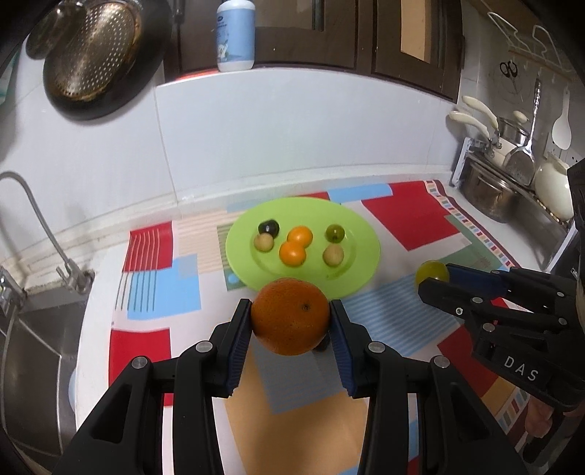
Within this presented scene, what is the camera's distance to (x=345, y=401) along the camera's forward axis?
0.17 meters

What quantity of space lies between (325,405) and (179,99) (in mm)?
419

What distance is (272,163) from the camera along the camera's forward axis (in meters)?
0.37

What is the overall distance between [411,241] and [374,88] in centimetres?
29.0

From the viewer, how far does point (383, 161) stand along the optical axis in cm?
44.1

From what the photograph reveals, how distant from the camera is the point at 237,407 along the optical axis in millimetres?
168

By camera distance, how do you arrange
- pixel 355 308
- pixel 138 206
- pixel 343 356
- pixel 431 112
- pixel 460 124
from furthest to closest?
pixel 460 124 > pixel 431 112 > pixel 138 206 > pixel 355 308 > pixel 343 356

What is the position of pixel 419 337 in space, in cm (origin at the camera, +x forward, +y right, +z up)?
(21.9, 15.3, -10.5)

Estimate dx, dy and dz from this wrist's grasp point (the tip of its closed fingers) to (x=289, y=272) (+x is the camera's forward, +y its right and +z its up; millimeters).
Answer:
(158, 0, 4)

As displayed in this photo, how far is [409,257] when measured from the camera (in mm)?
316

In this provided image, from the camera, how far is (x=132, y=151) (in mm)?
266

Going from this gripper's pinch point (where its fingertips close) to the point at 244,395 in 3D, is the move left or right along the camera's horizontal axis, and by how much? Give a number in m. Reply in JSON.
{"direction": "left", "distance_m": 0.044}

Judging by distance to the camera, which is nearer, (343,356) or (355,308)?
(343,356)

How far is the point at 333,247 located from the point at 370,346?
0.22 metres

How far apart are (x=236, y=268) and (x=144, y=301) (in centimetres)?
13.8

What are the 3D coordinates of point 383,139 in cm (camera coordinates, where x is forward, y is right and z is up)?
(40.2, 19.6, 22.7)

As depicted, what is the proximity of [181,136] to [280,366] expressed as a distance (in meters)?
0.34

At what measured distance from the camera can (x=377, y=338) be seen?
222 mm

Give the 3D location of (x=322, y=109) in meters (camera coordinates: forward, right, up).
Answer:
(0.328, 0.055, 0.235)

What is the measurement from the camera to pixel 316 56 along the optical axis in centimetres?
30.6

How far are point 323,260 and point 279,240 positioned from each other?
0.07 metres

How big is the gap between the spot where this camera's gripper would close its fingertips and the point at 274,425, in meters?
0.13

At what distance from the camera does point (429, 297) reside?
0.13m

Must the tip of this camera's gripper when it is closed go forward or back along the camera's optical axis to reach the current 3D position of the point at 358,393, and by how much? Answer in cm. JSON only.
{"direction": "back", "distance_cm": 6.6}

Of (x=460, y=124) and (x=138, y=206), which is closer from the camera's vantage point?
(x=138, y=206)

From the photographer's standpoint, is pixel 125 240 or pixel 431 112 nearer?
pixel 125 240

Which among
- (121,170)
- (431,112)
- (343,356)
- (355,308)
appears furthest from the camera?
(431,112)
